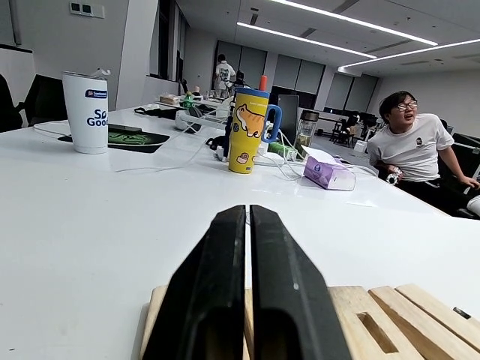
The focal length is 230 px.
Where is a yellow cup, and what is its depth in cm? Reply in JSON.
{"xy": [252, 106], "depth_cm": 53.8}
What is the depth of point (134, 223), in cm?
30.5
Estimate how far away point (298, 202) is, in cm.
48.4
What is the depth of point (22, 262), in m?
0.21
